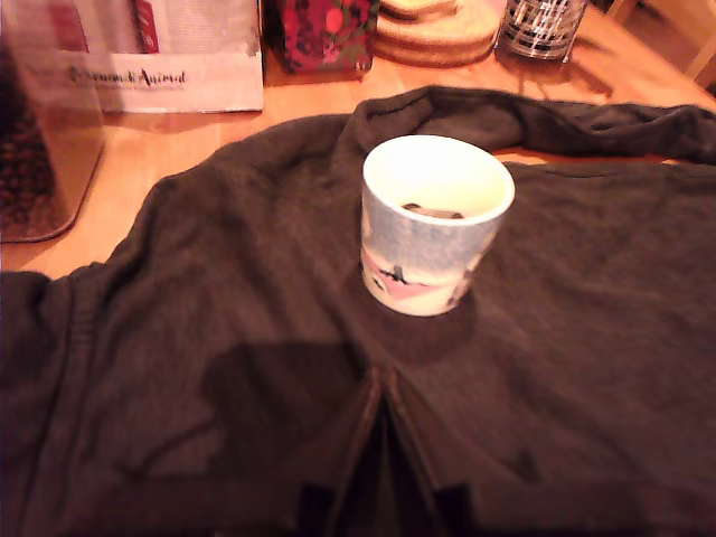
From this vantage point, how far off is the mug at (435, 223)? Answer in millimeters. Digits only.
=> 247
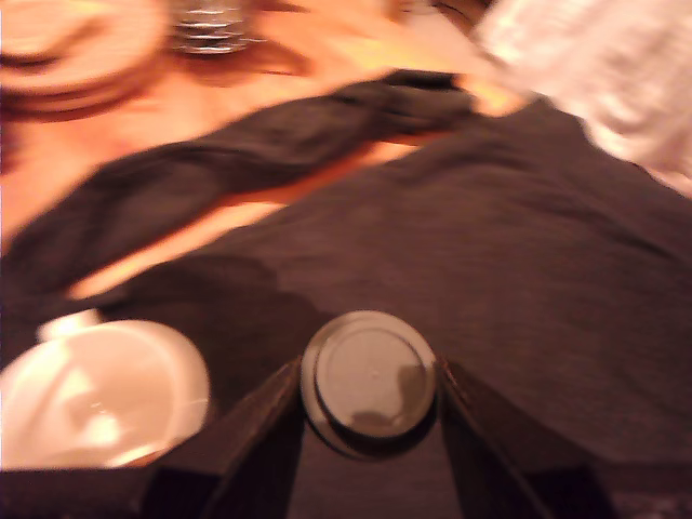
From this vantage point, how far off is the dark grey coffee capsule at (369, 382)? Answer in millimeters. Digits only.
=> 108
